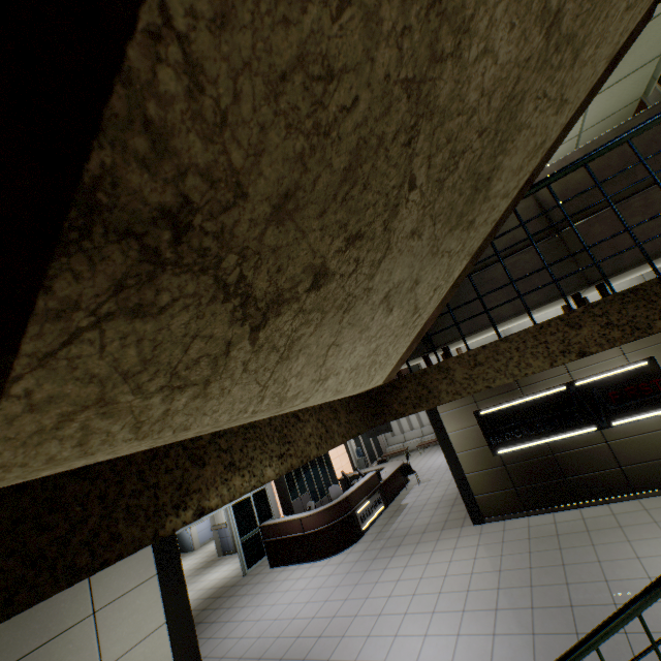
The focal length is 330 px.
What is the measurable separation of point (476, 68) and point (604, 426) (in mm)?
7991

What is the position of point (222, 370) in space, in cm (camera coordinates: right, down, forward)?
(-34, 12, 104)

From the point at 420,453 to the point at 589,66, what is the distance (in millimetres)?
18499

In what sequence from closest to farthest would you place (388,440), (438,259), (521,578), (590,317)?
(438,259)
(590,317)
(521,578)
(388,440)

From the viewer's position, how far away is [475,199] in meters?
1.74

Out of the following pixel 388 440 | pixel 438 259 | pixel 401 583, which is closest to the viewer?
pixel 438 259

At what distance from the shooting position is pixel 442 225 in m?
1.62

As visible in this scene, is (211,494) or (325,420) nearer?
(211,494)

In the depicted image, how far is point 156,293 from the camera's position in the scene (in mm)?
713

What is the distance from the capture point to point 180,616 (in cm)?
377

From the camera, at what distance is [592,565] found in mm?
5090

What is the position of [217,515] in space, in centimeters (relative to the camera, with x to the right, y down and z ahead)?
(-448, 735, 1310)

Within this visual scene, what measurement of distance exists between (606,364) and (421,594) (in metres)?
5.76

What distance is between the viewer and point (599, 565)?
5.04 meters

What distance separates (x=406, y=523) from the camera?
9.41m

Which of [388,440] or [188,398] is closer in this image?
[188,398]

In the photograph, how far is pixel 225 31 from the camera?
527mm

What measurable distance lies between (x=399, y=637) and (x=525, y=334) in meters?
5.47

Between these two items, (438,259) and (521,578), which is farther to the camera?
(521,578)

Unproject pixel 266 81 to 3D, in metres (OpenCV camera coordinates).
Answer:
(-0.12, -0.47, 0.62)

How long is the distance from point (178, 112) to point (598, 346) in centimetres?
247

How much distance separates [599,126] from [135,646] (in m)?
10.5

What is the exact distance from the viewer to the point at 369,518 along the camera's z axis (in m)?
10.2
